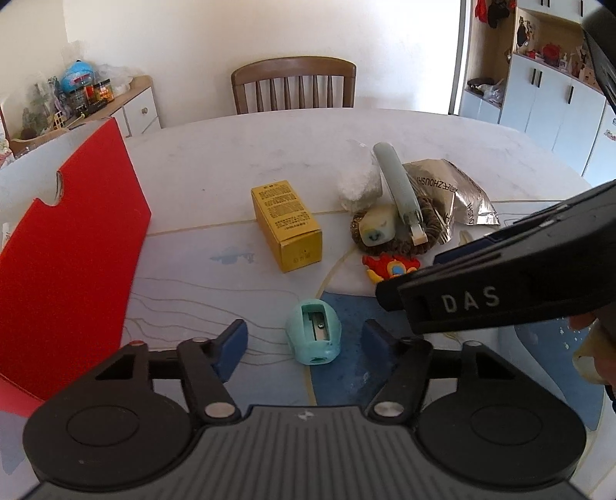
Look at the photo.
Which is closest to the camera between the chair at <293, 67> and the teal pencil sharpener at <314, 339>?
The teal pencil sharpener.

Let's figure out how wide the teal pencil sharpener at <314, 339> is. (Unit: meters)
0.029 meters.

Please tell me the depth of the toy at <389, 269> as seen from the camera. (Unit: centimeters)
18.4 centimeters.

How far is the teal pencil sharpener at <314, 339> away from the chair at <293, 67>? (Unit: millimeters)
1017 millimeters.

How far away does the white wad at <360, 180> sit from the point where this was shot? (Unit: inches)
9.3 inches.

